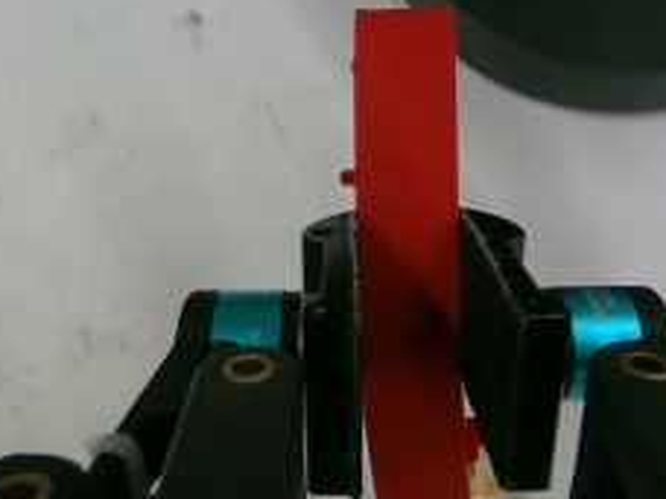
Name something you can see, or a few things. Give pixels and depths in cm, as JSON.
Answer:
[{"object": "red strap", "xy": [404, 255], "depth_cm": 9.6}]

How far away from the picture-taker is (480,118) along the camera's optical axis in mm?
195

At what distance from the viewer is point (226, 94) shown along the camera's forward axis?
0.698 feet

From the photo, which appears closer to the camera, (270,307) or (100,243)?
(270,307)

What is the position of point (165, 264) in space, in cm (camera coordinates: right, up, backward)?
(-5.4, -0.5, -20.5)

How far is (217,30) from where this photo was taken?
21.8 cm

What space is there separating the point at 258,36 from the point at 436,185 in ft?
0.467

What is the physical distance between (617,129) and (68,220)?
177mm

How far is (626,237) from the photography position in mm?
180

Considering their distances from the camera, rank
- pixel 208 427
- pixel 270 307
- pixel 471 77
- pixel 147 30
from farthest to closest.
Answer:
pixel 147 30, pixel 471 77, pixel 270 307, pixel 208 427

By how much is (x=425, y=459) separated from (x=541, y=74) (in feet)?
0.403

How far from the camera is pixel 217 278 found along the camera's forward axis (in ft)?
0.657

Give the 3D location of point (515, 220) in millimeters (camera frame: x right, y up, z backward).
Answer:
(54, 9, -186)

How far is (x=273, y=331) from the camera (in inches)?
3.27

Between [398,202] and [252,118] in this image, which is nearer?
[398,202]

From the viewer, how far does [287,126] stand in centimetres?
20.6

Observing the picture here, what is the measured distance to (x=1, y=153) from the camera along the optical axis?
22.5cm

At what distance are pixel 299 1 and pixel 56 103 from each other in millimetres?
93
